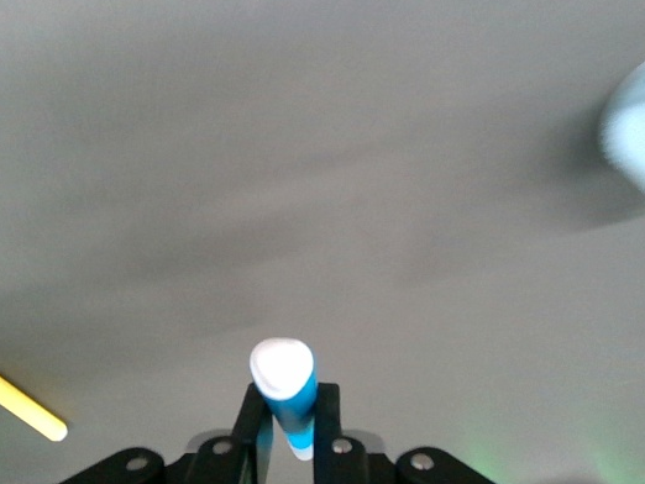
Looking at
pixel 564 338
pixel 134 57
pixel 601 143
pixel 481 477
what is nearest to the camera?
pixel 481 477

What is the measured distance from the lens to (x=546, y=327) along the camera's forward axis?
0.383 m

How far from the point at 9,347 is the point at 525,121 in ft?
1.303

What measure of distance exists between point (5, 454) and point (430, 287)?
433 millimetres

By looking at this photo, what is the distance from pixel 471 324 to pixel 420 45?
0.721ft

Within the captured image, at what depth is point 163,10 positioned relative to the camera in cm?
22.9

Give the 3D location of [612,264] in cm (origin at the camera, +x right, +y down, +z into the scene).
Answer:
(20.9, 1.7, 34.7)

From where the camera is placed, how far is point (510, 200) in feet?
1.009

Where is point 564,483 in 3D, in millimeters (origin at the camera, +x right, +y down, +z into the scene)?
(278, 279, 546)

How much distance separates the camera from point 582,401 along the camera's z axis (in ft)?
1.472

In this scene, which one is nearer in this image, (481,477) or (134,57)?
(481,477)

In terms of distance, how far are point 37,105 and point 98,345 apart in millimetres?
191

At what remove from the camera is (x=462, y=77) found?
0.258m

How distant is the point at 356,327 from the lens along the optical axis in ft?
1.215

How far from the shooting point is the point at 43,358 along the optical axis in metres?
0.370

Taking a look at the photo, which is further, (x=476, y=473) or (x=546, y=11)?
(x=546, y=11)

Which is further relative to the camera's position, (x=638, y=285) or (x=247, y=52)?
(x=638, y=285)

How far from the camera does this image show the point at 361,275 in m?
0.339

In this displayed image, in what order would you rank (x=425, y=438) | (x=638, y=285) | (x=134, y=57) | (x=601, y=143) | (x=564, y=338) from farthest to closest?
(x=425, y=438) → (x=564, y=338) → (x=638, y=285) → (x=601, y=143) → (x=134, y=57)

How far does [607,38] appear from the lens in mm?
251

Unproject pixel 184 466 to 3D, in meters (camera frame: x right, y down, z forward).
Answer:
(-0.034, 0.056, 0.117)

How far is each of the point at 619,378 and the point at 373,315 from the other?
24.9cm

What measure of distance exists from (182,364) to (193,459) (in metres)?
0.288
